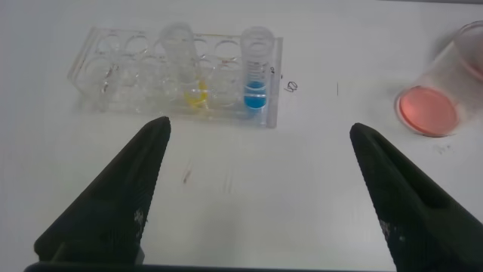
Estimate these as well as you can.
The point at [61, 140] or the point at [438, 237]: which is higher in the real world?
point at [438, 237]
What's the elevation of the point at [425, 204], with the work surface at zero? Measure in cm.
20.0
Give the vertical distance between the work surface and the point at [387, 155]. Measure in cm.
19.1
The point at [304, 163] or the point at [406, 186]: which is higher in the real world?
point at [406, 186]
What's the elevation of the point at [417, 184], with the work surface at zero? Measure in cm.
19.8
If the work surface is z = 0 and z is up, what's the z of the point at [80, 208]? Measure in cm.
20.8
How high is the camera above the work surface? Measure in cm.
27.9
